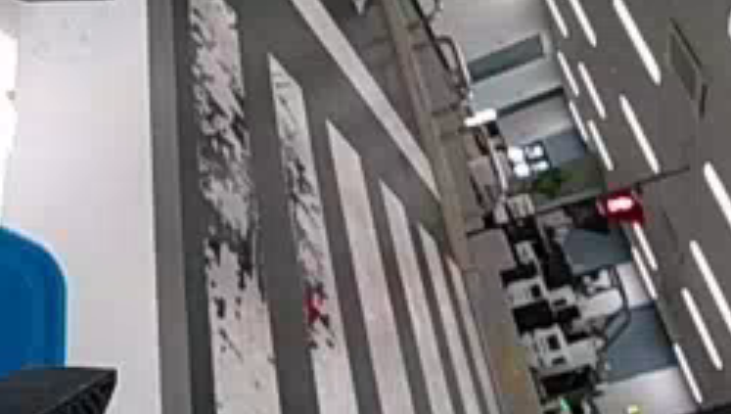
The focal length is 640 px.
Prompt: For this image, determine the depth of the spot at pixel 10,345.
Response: approximately 0.321m

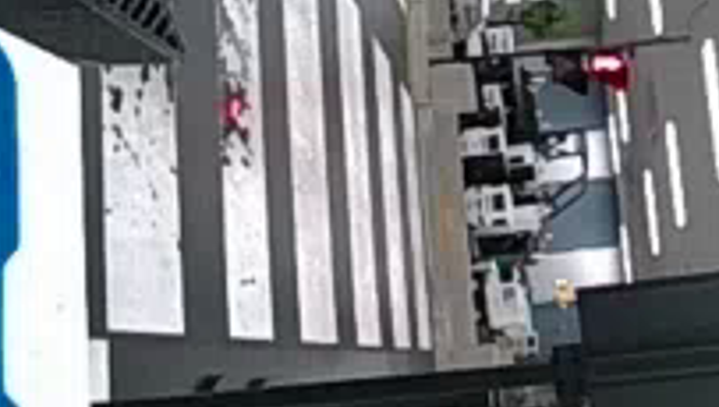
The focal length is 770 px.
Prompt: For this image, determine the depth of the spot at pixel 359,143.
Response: approximately 4.869m

